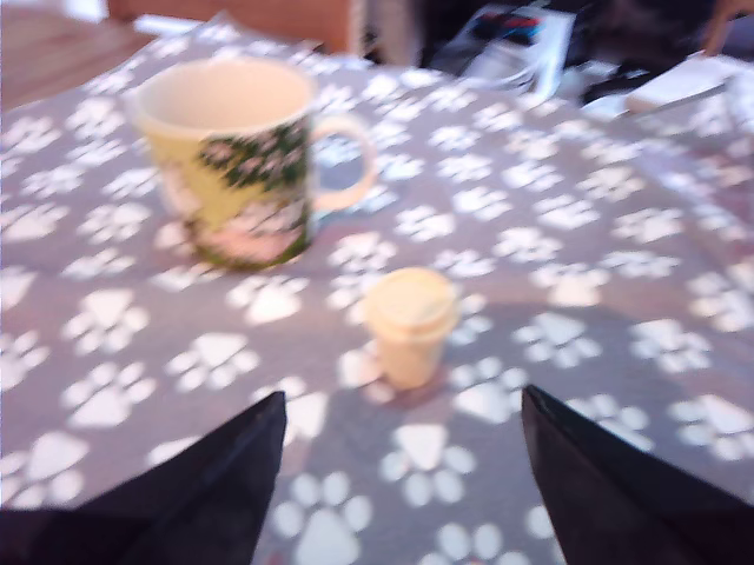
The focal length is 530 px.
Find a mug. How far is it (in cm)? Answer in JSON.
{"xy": [250, 141], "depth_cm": 22.3}
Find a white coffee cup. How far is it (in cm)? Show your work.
Pixel: (412, 303)
Endpoints: (397, 271), (434, 372)
Span in the image = sqrt((434 - 397)^2 + (372 - 271)^2) = 108 px
Physical span ≈ 4.4 cm
Distance from the camera = focal length * physical span / span in the image = 530 * 4.4 / 108 = 21.6 cm
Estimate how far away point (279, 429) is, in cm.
12.6
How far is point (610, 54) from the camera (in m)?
2.105
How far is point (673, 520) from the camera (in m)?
0.073
